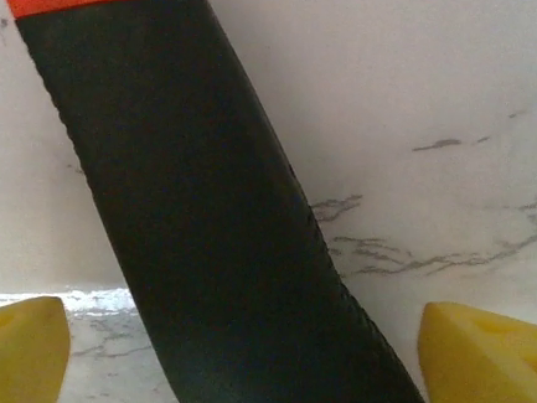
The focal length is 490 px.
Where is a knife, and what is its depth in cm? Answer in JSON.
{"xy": [264, 344], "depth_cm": 7.8}
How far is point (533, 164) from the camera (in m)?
0.09
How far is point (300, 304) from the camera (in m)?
0.08
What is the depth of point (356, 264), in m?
0.10
